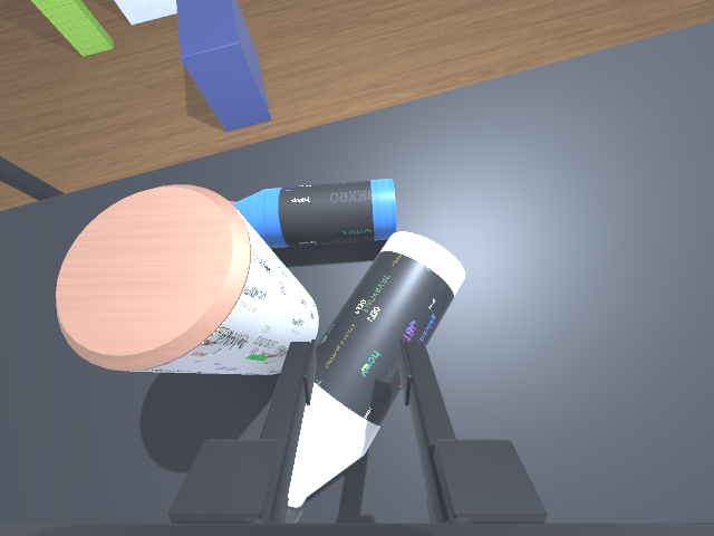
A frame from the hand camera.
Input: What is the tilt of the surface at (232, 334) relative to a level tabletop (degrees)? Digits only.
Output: 90
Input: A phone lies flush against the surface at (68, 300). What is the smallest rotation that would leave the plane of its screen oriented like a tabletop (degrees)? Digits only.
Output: 0
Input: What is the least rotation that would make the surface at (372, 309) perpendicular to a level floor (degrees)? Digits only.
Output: 74
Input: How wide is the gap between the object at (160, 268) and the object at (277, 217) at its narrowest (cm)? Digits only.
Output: 2.0
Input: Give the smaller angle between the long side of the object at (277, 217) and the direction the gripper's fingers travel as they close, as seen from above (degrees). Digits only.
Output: 2
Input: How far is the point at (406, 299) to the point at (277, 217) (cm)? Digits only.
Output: 10.2
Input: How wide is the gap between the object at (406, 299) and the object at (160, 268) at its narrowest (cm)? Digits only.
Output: 0.8
